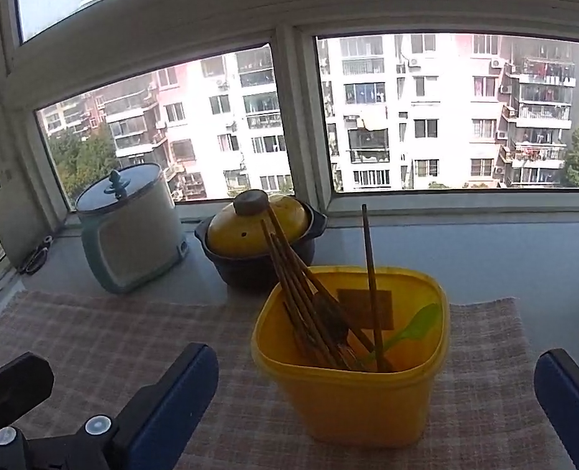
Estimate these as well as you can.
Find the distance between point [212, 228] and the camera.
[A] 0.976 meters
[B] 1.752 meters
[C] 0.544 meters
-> C
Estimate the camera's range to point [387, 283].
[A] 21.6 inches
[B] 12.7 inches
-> B
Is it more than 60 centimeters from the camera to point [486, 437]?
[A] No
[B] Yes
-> A
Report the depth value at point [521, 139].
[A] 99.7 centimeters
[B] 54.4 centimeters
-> B
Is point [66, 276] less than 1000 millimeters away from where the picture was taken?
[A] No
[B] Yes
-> B
